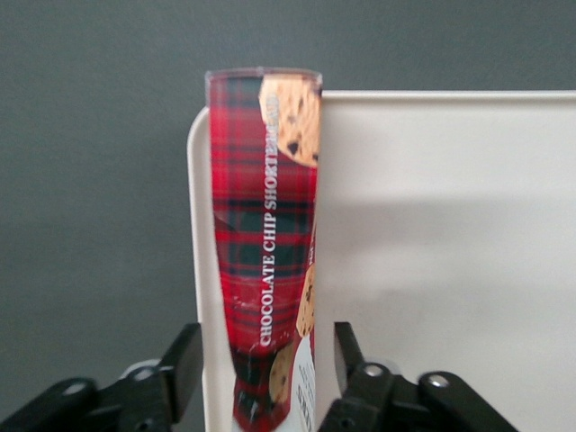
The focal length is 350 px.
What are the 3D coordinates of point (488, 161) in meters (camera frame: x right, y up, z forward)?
(0.097, 0.029, 0.171)

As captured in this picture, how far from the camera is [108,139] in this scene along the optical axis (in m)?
0.176

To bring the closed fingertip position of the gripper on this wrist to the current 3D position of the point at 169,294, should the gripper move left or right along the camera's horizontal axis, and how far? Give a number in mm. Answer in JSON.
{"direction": "left", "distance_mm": 55}

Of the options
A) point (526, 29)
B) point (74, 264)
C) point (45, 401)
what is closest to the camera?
point (45, 401)

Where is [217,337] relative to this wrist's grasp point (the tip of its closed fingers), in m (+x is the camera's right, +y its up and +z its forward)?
(-0.030, -0.015, 0.035)

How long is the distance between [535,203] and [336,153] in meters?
0.104

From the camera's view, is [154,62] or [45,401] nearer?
[45,401]

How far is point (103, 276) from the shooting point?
19.2 centimetres

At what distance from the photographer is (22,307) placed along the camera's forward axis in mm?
197

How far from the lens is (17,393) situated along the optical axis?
20.9 cm

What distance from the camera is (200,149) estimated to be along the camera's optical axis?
177 mm

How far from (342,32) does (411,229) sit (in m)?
0.101

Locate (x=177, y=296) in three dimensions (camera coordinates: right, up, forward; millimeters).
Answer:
(-62, -42, 193)

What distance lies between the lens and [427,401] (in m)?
0.098

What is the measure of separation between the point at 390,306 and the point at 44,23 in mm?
222

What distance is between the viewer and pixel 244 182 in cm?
12.0

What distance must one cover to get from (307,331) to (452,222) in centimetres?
9.4

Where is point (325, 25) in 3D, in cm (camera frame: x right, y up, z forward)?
(1.6, 9.0, 16.1)

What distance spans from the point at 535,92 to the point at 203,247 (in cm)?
17.9

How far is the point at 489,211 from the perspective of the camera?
17.6cm

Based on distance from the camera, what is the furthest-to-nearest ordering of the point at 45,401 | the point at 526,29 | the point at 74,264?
1. the point at 74,264
2. the point at 526,29
3. the point at 45,401

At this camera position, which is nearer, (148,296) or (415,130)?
(415,130)

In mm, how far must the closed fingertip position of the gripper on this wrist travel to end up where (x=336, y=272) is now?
50

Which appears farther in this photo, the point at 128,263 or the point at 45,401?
the point at 128,263

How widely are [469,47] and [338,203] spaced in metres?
0.094

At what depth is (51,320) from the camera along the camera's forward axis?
0.198 m

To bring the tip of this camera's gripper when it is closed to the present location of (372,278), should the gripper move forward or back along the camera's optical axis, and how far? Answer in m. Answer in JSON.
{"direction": "forward", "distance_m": 0.022}
